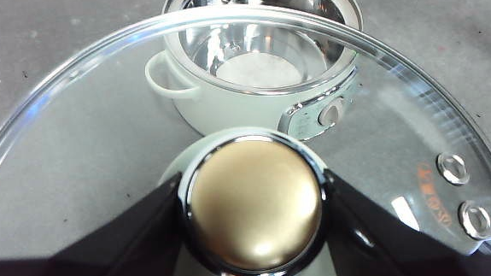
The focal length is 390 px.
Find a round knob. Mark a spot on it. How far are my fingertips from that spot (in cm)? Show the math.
Where the fingertips would meet: pixel (252, 183), depth ≈ 13.3 cm
Round knob: pixel (255, 202), depth ≈ 10.3 cm
Ahead = object depth - fingertip depth = 10.3 - 13.3 = -3.0 cm
Right of the fingertips ≈ 0.1 cm
Down from the fingertips ≈ -0.1 cm
Total distance = √(ahead² + right² + down²) = √((-3.0)² + 0.1² + (-0.1)²) = 3.0 cm
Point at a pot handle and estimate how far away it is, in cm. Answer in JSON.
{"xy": [187, 93], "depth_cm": 41.0}
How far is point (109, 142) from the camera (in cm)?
50.4
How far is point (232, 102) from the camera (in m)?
0.41
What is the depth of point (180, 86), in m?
0.42
